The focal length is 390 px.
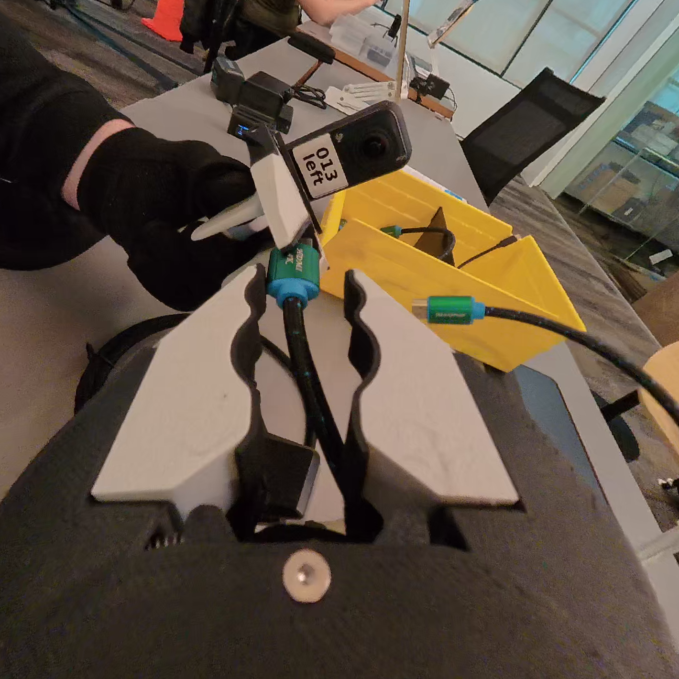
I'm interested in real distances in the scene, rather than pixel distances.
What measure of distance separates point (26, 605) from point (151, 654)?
0.80 inches

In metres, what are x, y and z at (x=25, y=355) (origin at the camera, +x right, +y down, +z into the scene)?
(-0.217, 0.010, 0.247)

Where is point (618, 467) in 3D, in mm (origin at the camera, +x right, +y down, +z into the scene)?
(316, 142, 485)

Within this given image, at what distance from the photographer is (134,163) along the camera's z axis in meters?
0.228

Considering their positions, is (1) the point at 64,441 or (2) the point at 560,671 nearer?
(2) the point at 560,671

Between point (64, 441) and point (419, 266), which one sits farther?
point (419, 266)

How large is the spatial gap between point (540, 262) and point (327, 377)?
35.6 centimetres

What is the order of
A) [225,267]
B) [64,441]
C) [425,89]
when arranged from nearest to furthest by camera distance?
[64,441], [225,267], [425,89]

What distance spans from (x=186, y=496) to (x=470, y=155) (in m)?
1.840

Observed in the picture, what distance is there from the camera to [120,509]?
0.060 meters

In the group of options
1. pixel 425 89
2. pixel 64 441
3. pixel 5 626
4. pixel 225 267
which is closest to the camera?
pixel 5 626

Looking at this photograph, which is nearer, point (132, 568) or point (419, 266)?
point (132, 568)

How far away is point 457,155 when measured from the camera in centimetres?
126.5

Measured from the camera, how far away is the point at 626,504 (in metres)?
0.448

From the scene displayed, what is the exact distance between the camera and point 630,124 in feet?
14.136

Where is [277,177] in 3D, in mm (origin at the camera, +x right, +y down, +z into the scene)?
(-28, -73, 165)

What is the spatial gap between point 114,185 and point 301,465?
8.31 inches

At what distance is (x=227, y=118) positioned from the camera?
0.666 meters

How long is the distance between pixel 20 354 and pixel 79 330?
4.1 cm

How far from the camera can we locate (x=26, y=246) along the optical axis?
28.3 cm

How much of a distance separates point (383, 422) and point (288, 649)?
40 millimetres

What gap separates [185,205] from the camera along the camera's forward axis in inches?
8.74

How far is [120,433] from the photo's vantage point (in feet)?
0.232
